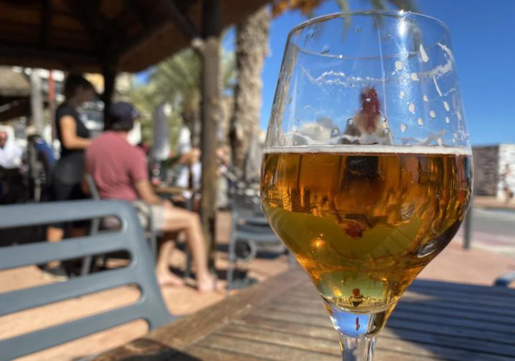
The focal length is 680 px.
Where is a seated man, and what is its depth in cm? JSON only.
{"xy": [137, 188], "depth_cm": 475.9}
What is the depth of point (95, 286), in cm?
280.3
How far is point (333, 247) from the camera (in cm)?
219.8
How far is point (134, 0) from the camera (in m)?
6.121
